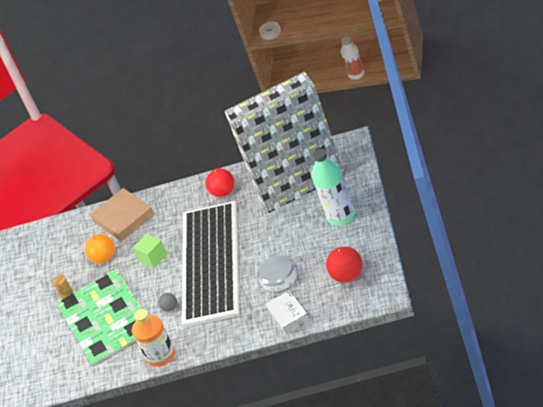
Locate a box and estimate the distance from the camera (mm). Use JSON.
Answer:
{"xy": [282, 140], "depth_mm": 3872}

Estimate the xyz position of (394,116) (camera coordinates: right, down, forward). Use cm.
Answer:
(38.8, -27.3, 535.1)

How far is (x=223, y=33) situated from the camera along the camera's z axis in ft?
19.33

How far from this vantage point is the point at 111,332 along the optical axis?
12.591ft

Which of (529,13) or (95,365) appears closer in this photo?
(95,365)

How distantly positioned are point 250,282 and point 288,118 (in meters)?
0.38

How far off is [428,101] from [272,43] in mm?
524

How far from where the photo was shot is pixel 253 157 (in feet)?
12.69

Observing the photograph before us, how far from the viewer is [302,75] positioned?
384.2 centimetres

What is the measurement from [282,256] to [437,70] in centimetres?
178.6

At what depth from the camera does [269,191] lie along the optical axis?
3.95 meters

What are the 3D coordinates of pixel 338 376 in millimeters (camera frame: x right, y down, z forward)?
(185, 475, 4669)

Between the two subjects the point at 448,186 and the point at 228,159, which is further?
the point at 228,159

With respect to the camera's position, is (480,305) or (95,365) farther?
(480,305)

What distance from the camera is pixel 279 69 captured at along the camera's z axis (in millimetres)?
5646

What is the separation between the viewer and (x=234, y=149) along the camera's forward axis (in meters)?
5.45

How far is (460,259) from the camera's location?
15.919 ft

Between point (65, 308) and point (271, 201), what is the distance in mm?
537
